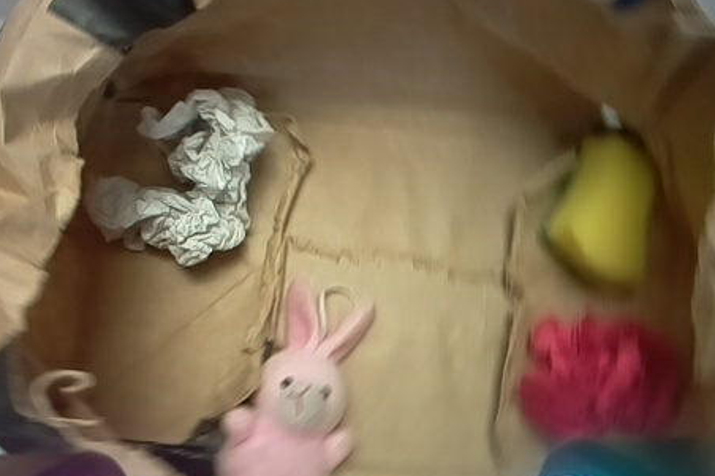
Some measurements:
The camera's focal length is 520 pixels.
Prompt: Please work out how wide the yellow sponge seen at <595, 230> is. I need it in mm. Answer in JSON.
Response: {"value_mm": 37}

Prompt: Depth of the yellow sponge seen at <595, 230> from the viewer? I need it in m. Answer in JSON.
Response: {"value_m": 0.217}

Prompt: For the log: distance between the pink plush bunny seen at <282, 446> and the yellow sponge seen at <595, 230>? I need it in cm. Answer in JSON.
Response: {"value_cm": 15.7}

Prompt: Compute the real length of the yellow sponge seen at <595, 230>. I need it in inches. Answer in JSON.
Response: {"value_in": 2.5}

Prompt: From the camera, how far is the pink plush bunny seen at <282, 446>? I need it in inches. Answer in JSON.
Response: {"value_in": 7.8}

